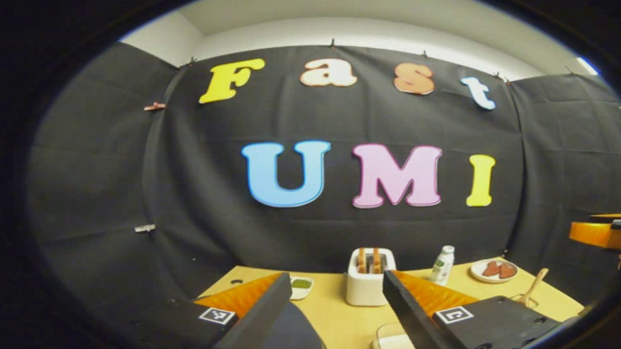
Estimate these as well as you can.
How far is the surface at column 192, row 286 from me, looking through this camera?
A) 82.5cm
B) 144.6cm
Answer:
A
how far behind the surface at column 413, row 307, depth-wise, is the surface at column 227, row 254?
A) 44.9cm
B) 75.5cm
Answer:
B
How far into the scene is the surface at column 432, row 169, counting from the camera?
A) 34.6cm
B) 50.2cm
C) 105.7cm
D) 72.8cm
Answer:
D
Check whether the distance from the camera to the surface at column 321, row 48 exceeds 120cm.
A) Yes
B) No
Answer:
B
Camera-wise, the surface at column 377, row 306 or the surface at column 412, row 184, which is closer?
A) the surface at column 377, row 306
B) the surface at column 412, row 184
Answer:
A
